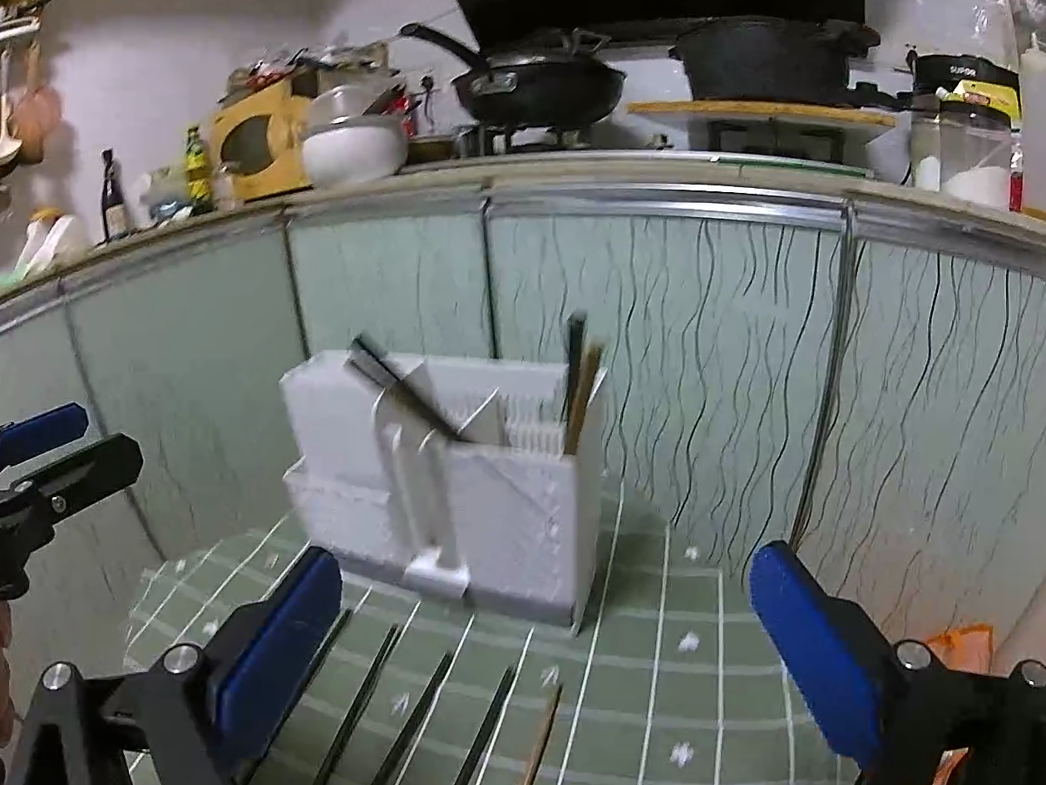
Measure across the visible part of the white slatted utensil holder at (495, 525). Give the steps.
Actual size: about 18.2 cm
Edge pixels: (430, 593), (447, 358)
Apparent size = sqrt((447 - 430)^2 + (593 - 358)^2) = 236 px
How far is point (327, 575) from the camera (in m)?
0.100
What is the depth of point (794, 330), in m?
0.518
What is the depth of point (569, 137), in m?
0.885
